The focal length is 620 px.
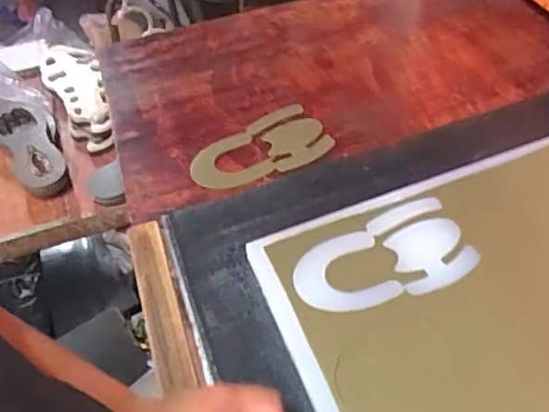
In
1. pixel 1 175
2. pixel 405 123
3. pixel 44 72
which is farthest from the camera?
pixel 44 72

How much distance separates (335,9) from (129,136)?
0.405 m

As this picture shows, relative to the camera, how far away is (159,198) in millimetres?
721

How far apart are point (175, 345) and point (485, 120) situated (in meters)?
0.474

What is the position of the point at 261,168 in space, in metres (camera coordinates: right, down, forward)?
(-0.016, -0.045, 0.743)

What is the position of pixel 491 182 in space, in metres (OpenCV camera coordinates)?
(0.231, -0.025, 0.653)

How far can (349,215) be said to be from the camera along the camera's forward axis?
0.625 m

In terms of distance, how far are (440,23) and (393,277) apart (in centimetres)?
51.4

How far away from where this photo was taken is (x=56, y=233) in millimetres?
1005

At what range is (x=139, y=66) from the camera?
36.14 inches

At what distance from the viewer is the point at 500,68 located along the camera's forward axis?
837mm

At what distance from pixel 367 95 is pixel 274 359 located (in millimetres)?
408

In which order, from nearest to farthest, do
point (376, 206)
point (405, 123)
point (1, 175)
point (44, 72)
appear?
point (376, 206) → point (405, 123) → point (1, 175) → point (44, 72)

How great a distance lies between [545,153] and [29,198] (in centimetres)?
80.1

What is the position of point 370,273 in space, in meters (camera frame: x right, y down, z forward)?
(0.089, 0.063, 0.572)

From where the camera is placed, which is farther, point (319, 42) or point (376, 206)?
point (319, 42)

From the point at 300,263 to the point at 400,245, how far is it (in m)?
0.097

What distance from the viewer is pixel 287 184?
2.334ft

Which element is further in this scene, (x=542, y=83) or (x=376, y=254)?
(x=542, y=83)

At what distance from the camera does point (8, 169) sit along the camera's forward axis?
1.112 meters

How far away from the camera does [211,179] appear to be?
29.21 inches

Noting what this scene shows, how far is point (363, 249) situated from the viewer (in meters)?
0.596
